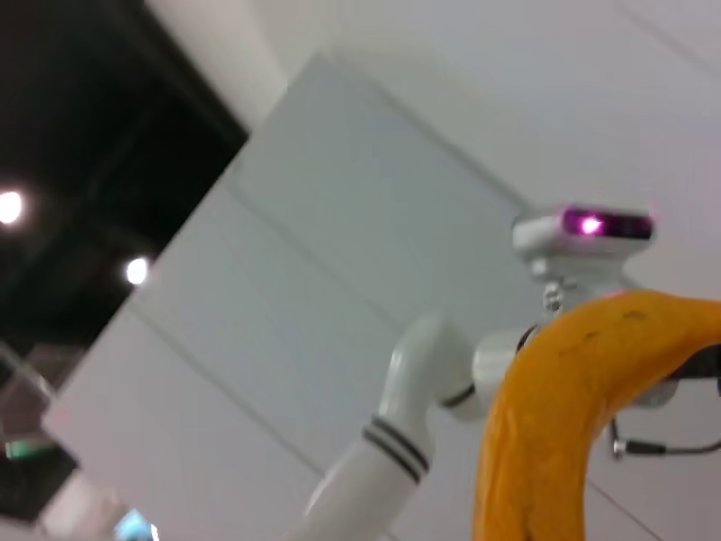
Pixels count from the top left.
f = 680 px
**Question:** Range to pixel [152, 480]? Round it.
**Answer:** 117 cm

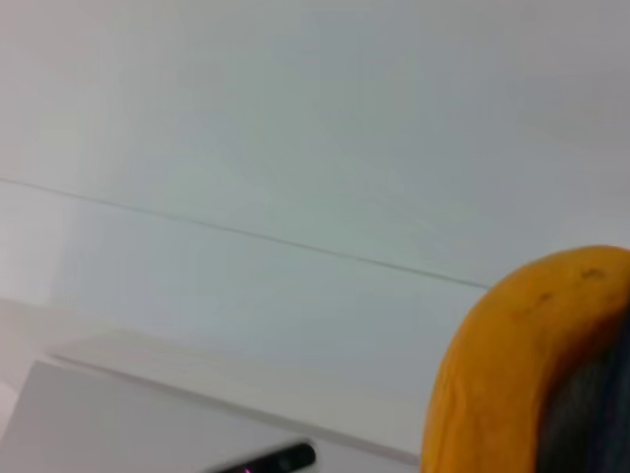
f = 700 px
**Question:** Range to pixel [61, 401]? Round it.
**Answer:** 118 cm

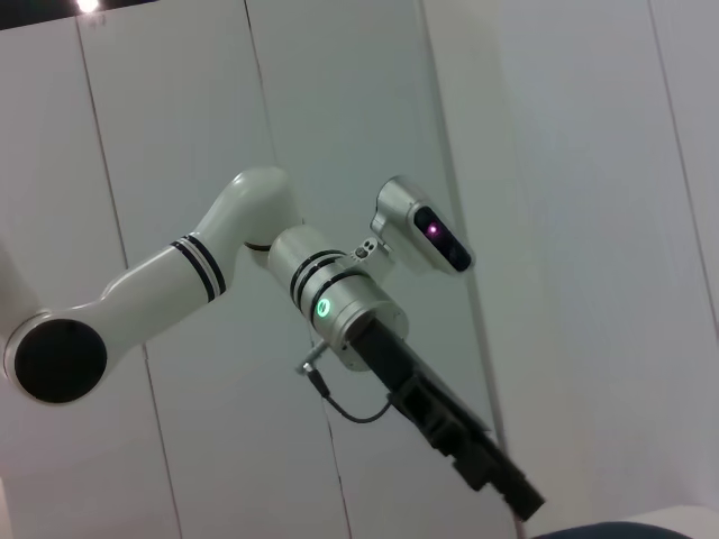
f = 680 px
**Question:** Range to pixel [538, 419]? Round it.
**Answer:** 112 cm

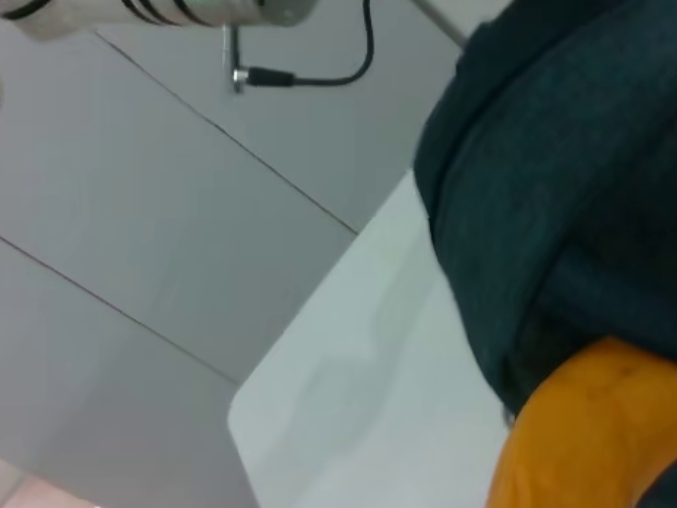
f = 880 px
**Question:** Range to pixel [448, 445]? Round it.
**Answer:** 52 cm

